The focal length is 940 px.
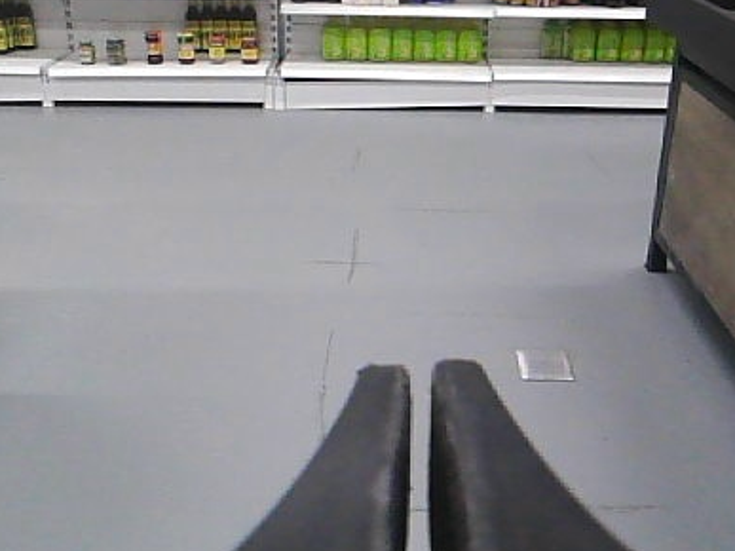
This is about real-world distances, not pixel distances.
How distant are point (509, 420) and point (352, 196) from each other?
2921 mm

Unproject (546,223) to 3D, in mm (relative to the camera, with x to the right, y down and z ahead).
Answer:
(537, -157, 2804)

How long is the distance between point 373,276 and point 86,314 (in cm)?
70.7

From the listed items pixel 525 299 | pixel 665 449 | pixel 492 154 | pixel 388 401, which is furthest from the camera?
pixel 492 154

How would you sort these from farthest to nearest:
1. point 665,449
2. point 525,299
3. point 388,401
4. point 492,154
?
point 492,154 → point 525,299 → point 665,449 → point 388,401

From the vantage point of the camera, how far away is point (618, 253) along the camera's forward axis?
259.4cm

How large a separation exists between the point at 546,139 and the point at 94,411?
2.245 metres

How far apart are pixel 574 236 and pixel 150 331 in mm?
1237

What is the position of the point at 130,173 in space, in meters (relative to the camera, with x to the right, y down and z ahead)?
(-0.806, -0.348, 3.218)

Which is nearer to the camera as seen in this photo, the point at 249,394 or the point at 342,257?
the point at 249,394

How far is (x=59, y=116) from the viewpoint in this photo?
3849 millimetres

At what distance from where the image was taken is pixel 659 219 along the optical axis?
7.895 feet

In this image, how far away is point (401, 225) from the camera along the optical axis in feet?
9.154

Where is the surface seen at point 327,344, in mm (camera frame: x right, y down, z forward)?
(-90, 155, 2129)

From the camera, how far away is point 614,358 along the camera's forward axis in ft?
6.779

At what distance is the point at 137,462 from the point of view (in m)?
1.746

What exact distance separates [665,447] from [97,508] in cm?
101.6

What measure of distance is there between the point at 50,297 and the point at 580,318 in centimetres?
129.0

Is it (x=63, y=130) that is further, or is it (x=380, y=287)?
(x=63, y=130)

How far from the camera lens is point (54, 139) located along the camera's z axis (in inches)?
141.12

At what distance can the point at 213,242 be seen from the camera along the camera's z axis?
8.762 ft

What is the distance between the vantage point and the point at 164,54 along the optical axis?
4107 millimetres

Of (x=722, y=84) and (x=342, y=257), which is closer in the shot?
(x=722, y=84)
